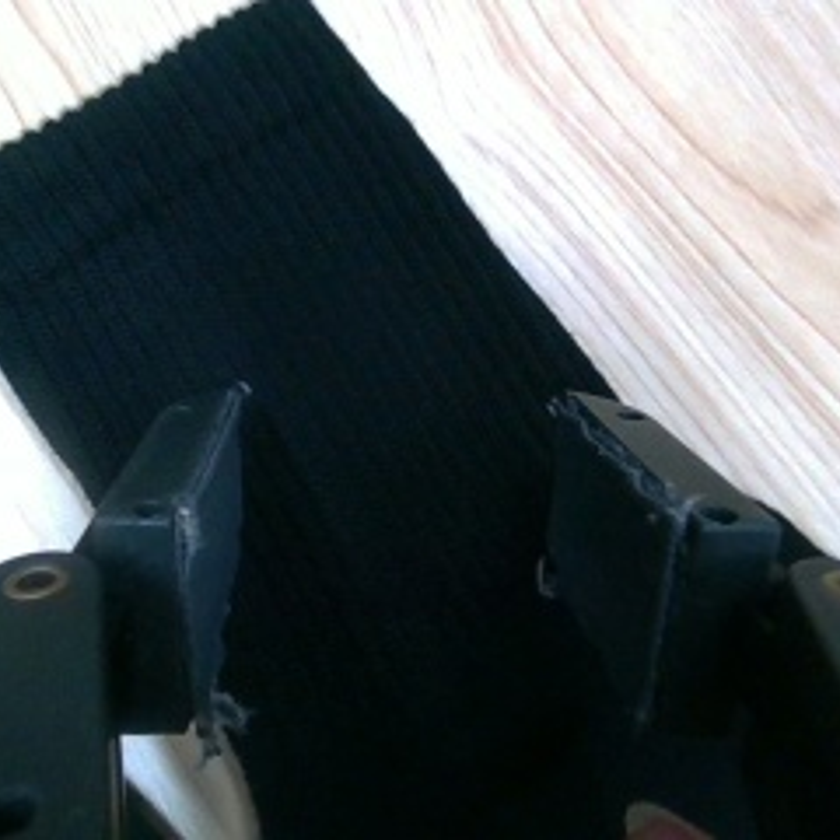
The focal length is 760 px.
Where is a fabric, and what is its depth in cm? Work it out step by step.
Location: (222, 236)
Opposite edges: (127, 82), (536, 780)
Span in pixels = sqrt((536 - 127)^2 + (780 - 82)^2) = 809 px
Real span ≈ 10.8 cm
Depth = focal length * real span / span in pixels = 760 * 10.8 / 809 = 10.1 cm
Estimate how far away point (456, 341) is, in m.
0.10
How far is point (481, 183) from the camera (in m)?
0.12
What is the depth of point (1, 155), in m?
0.11
